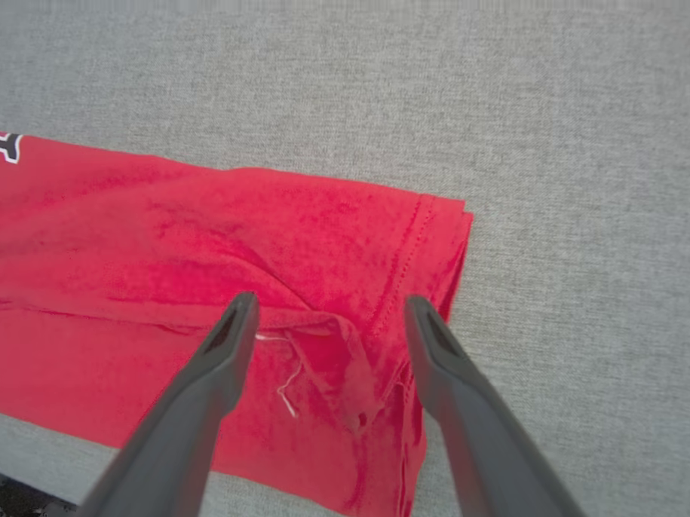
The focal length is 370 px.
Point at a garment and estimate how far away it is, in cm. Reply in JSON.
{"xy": [81, 251], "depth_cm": 17.5}
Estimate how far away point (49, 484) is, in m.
0.185
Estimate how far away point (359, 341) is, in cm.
14.6
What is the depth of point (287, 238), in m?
0.154
